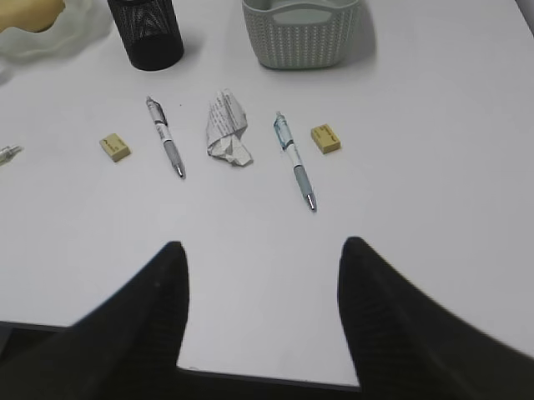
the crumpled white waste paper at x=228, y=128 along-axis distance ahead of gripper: 13 in
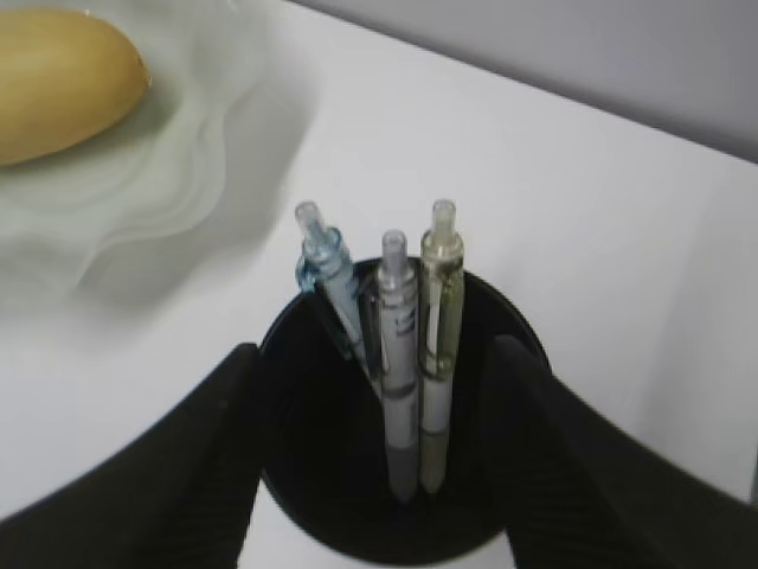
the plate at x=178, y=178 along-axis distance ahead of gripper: 7 in
